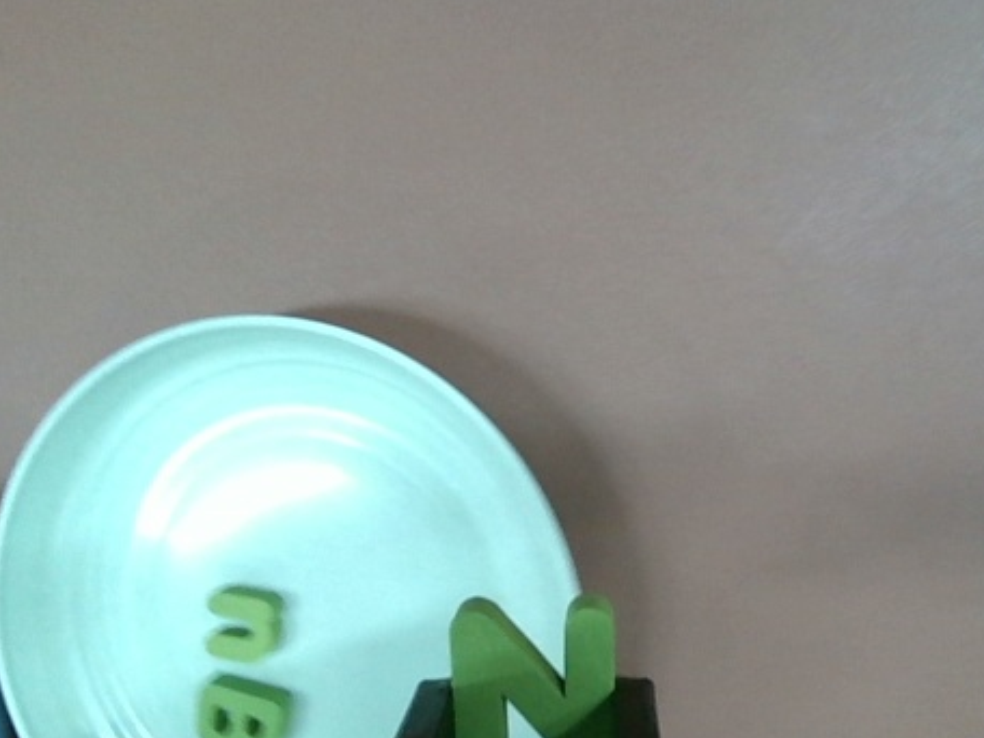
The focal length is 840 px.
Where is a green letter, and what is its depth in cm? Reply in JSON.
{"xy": [501, 670], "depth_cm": 14.5}
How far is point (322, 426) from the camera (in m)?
0.270
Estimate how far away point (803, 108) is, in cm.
24.6
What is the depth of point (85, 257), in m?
0.286
